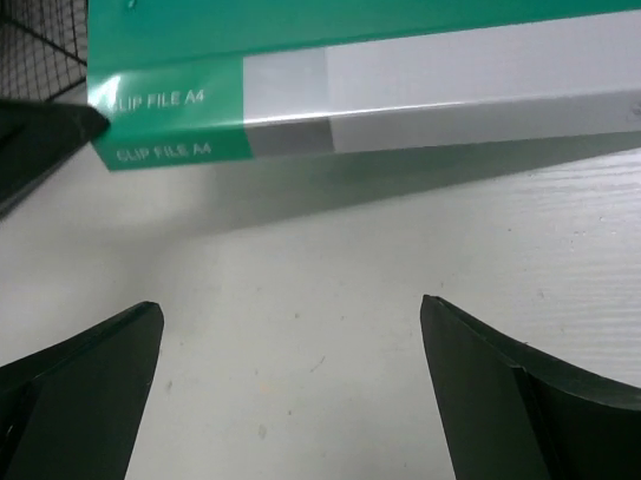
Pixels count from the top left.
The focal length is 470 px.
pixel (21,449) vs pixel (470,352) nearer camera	pixel (21,449)
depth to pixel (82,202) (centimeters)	42
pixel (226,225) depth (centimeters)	34
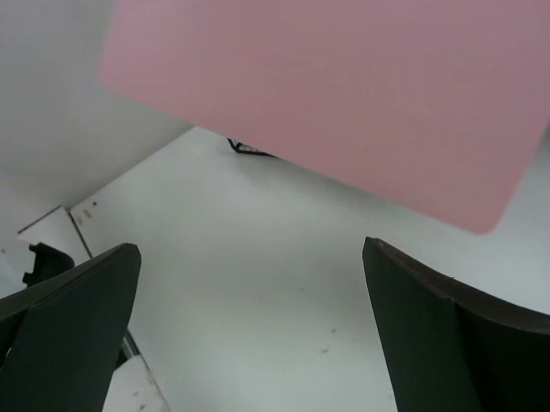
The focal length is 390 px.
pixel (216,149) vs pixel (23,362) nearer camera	pixel (23,362)
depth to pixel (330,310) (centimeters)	49
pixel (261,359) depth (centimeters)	47
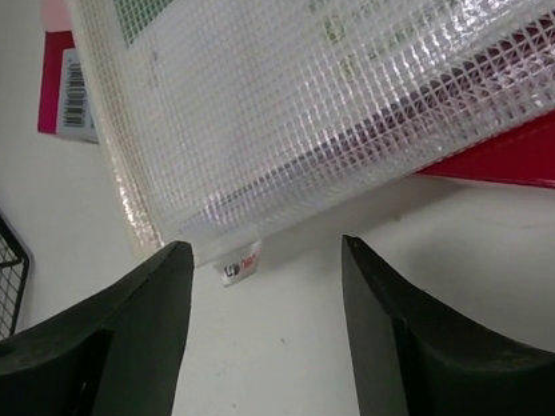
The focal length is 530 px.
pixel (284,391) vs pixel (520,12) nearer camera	pixel (520,12)
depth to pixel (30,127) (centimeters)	37
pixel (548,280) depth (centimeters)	15
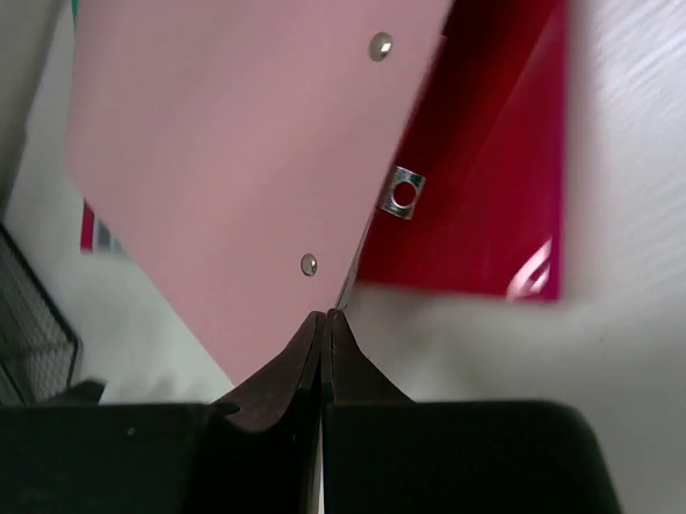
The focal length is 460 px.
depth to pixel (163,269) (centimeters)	24
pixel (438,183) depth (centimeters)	18
